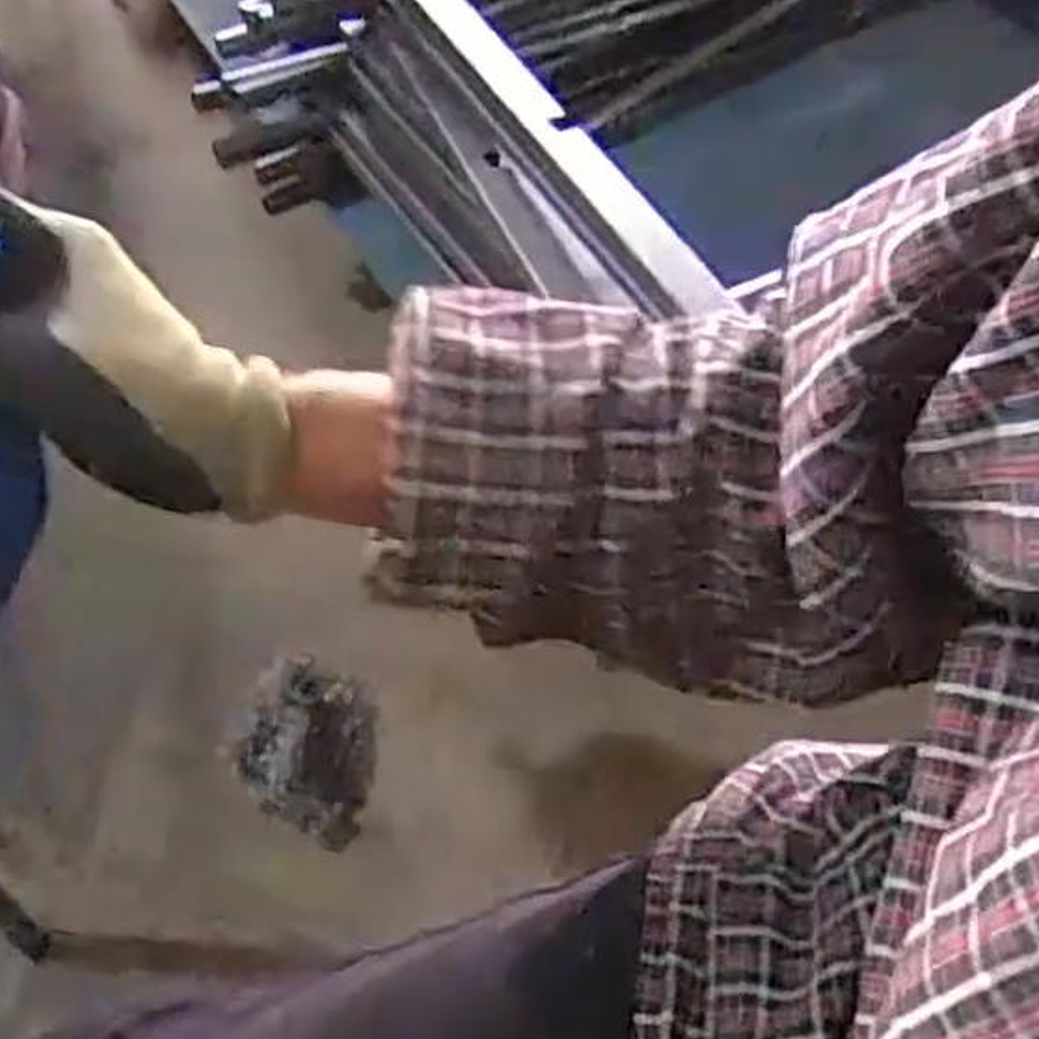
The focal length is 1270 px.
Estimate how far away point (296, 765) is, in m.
0.835
